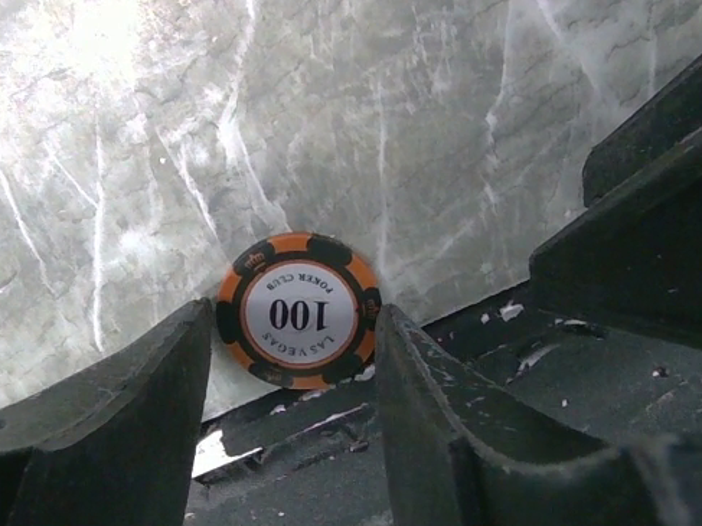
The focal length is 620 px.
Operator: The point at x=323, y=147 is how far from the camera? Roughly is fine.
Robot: 0.14 metres
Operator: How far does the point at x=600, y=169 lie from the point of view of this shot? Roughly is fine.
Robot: 0.14 metres
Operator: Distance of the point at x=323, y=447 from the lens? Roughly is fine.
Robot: 0.17 metres
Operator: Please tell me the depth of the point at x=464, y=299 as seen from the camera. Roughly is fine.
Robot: 0.15 metres
